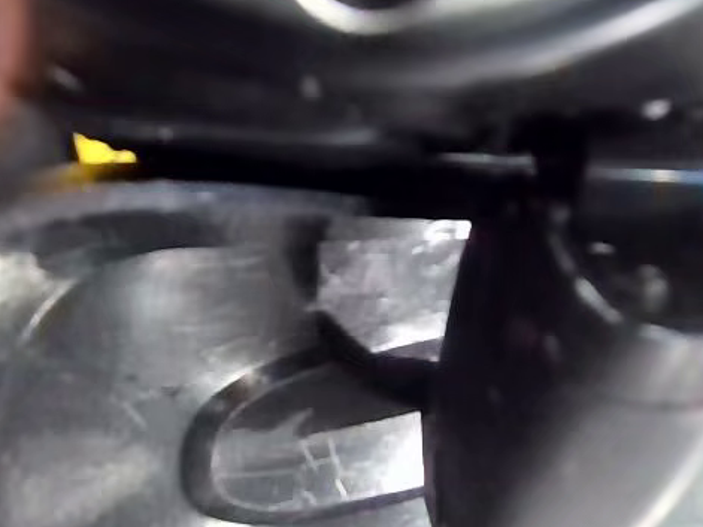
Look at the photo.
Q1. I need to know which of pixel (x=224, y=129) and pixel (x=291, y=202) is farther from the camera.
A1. pixel (x=291, y=202)

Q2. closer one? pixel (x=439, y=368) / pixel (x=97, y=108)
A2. pixel (x=97, y=108)

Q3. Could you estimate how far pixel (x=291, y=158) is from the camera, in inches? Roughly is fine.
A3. 2

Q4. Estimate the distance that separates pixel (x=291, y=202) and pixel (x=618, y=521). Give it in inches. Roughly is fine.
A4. 3

